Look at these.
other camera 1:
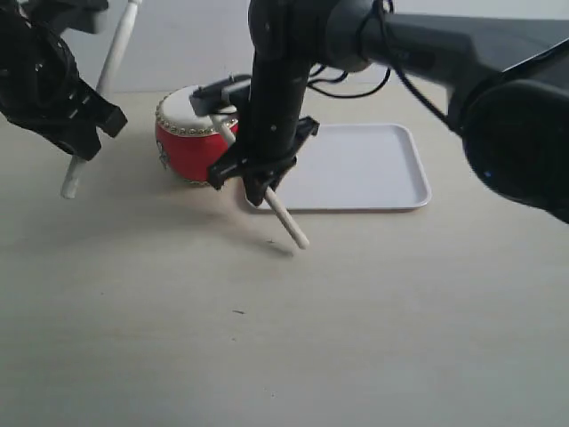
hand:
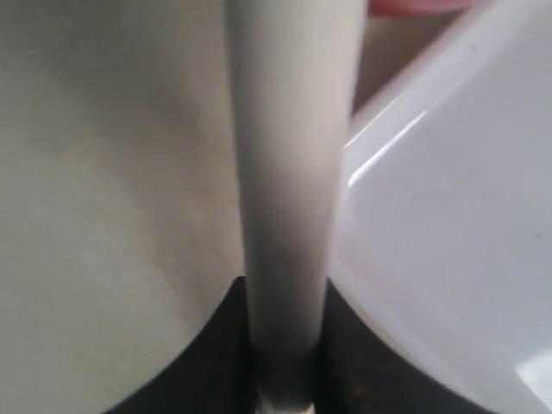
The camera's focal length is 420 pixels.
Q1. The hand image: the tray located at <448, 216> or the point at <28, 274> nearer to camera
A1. The tray located at <448, 216>

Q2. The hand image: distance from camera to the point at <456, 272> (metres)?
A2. About 0.154 meters

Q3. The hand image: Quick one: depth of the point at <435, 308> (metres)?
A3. About 0.157 meters

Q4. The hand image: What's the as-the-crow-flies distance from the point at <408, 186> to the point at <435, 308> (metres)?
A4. About 0.047 meters

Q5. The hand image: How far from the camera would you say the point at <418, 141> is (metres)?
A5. About 0.147 meters

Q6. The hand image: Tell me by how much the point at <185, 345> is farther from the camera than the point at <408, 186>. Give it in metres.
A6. About 0.023 meters

